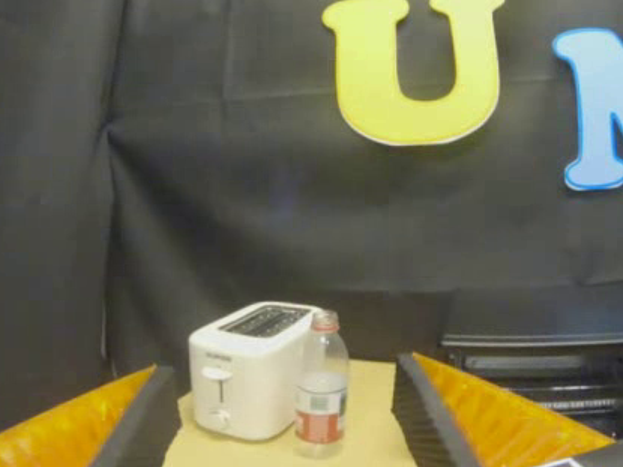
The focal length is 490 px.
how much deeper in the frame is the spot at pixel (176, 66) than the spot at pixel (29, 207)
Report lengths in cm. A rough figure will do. 17 cm
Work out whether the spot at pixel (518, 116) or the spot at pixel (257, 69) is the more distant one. The spot at pixel (257, 69)
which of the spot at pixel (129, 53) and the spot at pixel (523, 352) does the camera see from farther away The spot at pixel (129, 53)
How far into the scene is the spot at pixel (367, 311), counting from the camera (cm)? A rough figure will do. 92 cm
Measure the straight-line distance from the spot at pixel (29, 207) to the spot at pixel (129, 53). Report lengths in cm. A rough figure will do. 50 cm
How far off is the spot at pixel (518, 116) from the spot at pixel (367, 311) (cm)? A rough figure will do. 50 cm
